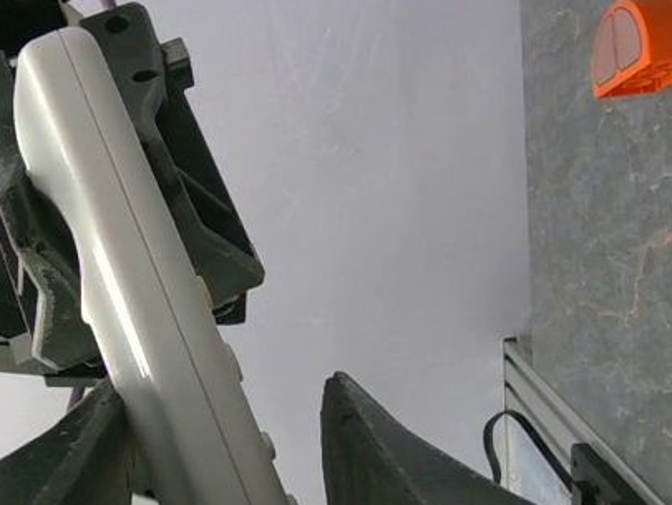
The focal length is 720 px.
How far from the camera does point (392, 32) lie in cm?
69.2

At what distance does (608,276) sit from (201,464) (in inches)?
16.52

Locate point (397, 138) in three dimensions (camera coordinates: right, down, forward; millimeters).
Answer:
(56, -107, 707)

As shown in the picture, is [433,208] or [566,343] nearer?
[566,343]

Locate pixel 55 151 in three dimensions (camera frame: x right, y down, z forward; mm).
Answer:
(-51, -18, 125)

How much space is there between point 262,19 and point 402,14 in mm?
128

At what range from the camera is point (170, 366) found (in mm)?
111

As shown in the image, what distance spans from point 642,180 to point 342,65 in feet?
1.126

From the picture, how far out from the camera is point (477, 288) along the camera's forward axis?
0.736 meters

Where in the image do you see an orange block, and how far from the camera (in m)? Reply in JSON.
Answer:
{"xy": [659, 44], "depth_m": 0.341}

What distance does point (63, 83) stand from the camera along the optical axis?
0.128 meters

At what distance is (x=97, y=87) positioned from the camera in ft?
0.423

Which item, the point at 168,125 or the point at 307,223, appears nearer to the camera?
the point at 168,125

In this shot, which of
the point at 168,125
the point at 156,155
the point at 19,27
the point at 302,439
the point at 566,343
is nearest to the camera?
the point at 156,155

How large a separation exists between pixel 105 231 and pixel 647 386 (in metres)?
0.392

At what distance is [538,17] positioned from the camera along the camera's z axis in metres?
0.576

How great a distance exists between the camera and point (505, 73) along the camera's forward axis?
701 millimetres

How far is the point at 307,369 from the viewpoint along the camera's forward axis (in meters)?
0.741
